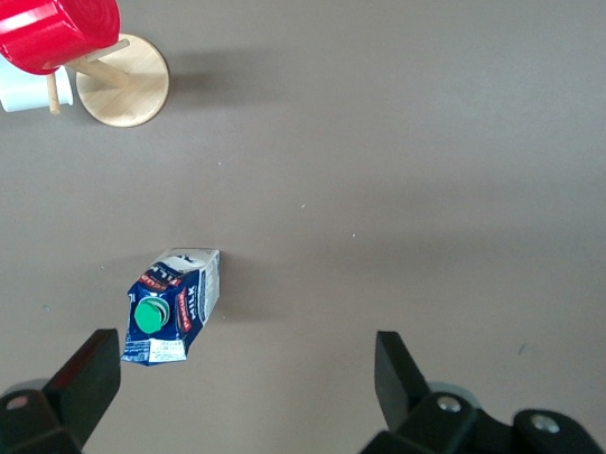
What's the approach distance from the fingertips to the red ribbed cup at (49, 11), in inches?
The gripper's remaining advance to be level with the red ribbed cup at (49, 11) is 5.8 inches.
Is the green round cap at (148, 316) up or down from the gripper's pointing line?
For pointing at the green round cap at (148, 316), the required vertical shift in the tool frame is down.
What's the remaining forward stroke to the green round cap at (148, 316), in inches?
The approach depth from the fingertips to the green round cap at (148, 316) is about 10.1 inches.
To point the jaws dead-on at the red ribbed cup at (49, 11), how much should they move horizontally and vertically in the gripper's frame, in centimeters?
In the gripper's own frame, pointing the fingers straight at the red ribbed cup at (49, 11) calls for a shift of 14.4 centimeters left and 17.5 centimeters up.
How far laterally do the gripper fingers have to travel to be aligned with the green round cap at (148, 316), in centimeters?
Seen from the wrist camera, the green round cap at (148, 316) is offset from the fingertips by 11.5 centimeters left.
